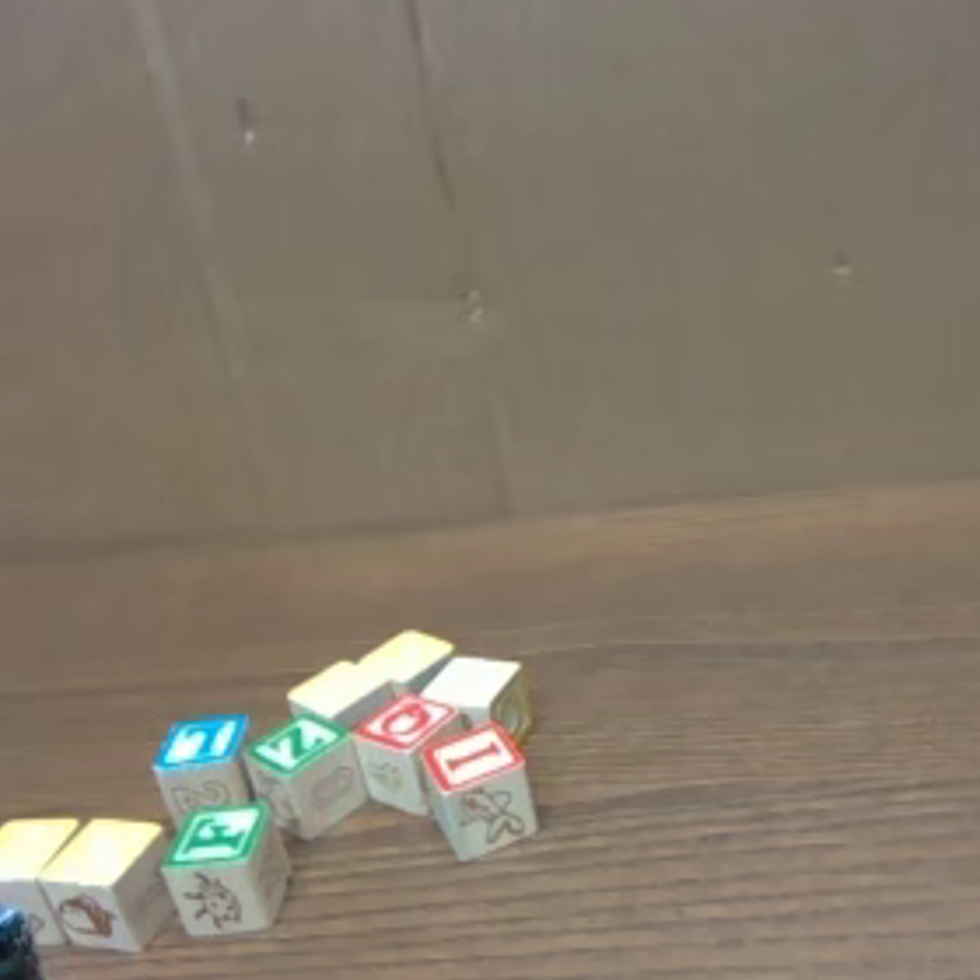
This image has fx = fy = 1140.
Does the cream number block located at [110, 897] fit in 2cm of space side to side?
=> no
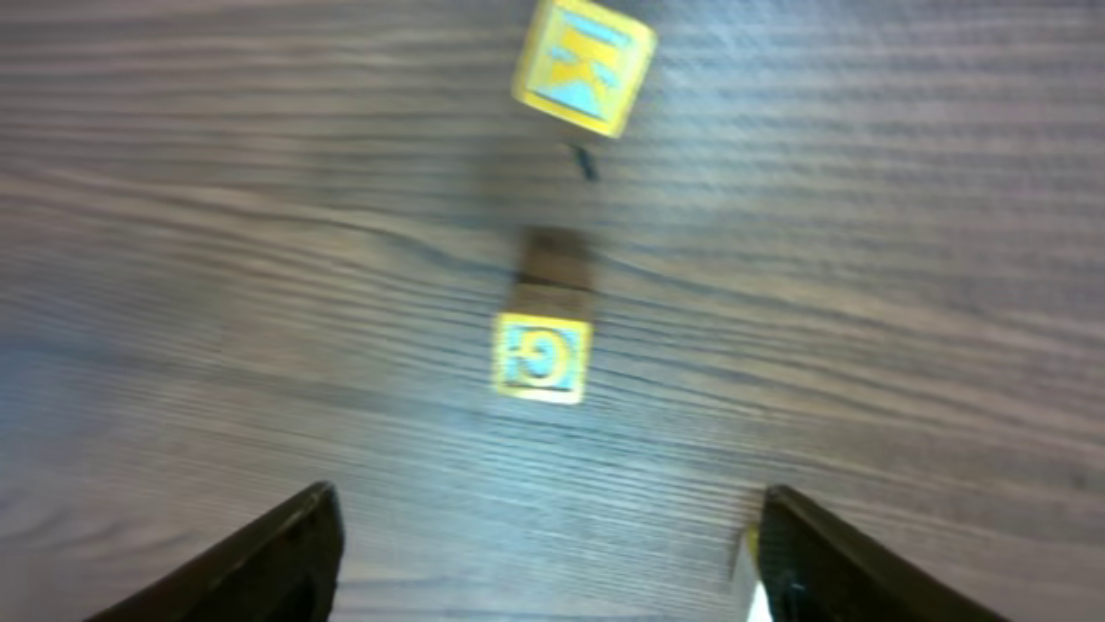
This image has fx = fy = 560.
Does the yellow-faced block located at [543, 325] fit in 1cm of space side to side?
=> no
